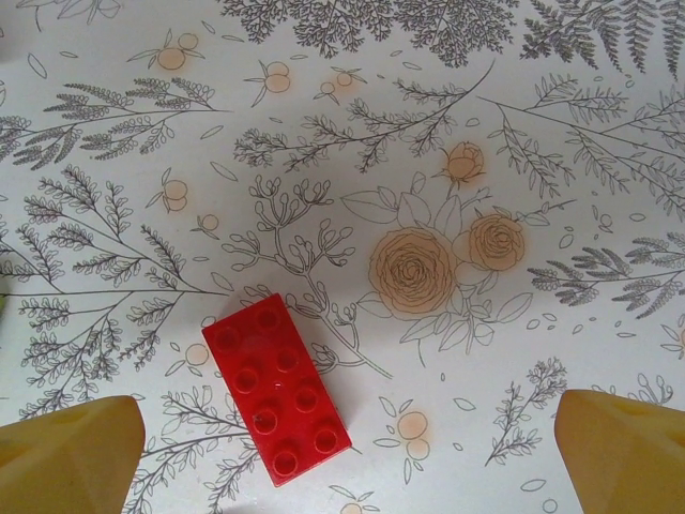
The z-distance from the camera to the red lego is 15.2 centimetres.
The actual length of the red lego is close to 6.2 centimetres.
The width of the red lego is 3.1 centimetres.
